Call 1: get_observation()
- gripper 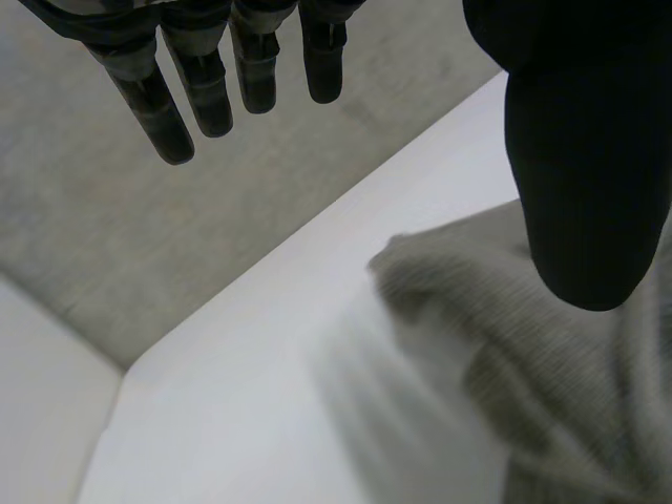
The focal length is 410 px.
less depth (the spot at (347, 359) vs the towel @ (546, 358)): The towel @ (546, 358).
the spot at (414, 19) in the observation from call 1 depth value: 68.8 centimetres.
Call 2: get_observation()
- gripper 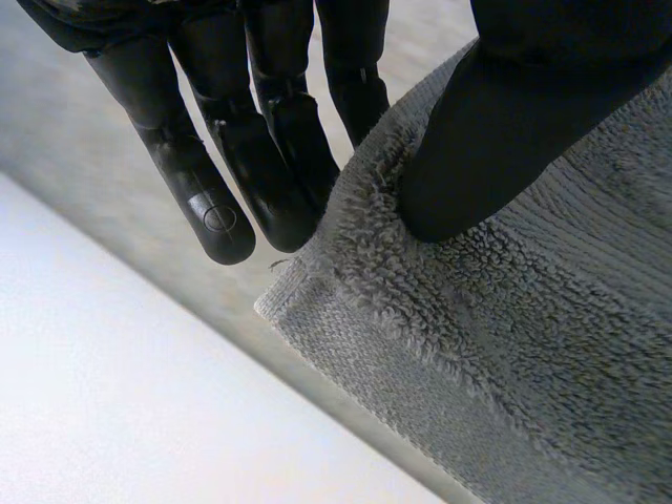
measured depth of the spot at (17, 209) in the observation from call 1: 60.1 centimetres.
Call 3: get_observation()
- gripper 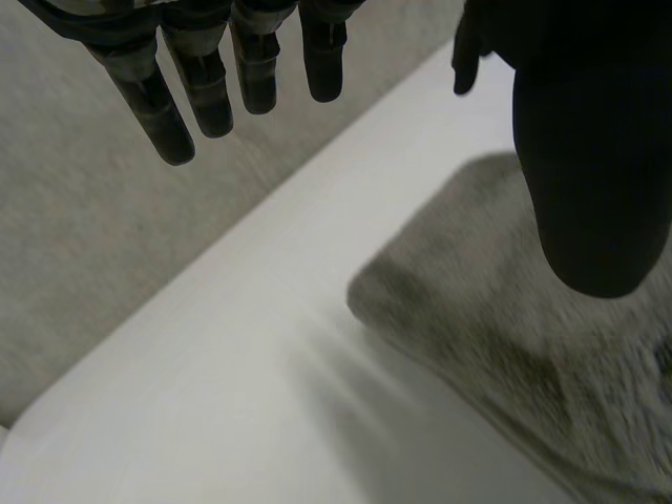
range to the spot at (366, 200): 48.9 centimetres.
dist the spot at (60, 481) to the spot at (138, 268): 33.8 centimetres.
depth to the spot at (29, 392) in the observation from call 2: 68.5 centimetres.
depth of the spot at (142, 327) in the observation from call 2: 78.6 centimetres.
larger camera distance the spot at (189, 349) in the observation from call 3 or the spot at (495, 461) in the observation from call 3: The spot at (189, 349) in the observation from call 3.
